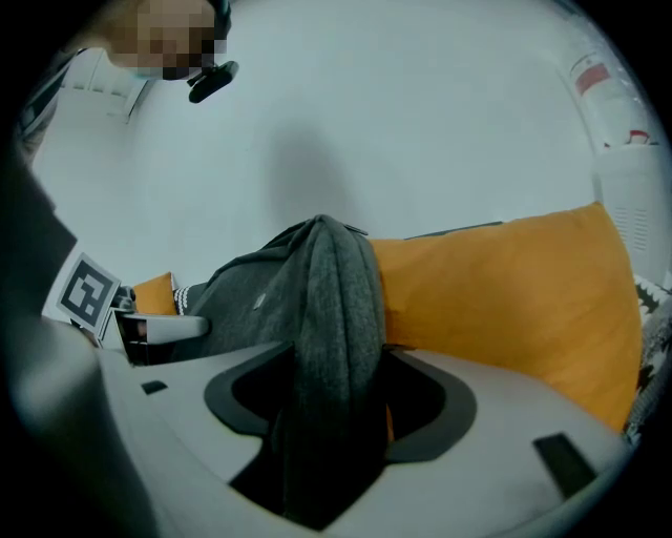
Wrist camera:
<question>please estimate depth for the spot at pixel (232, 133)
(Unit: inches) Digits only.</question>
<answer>15</answer>
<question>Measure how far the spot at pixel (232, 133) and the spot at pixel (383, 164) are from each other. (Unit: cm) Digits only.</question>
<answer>49</answer>
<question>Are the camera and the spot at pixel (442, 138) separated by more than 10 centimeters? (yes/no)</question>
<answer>yes</answer>
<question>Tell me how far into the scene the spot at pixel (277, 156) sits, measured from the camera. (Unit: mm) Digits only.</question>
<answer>359</answer>
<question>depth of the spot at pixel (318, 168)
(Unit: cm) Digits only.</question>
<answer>35</answer>
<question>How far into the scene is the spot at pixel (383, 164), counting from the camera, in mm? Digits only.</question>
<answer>311</answer>
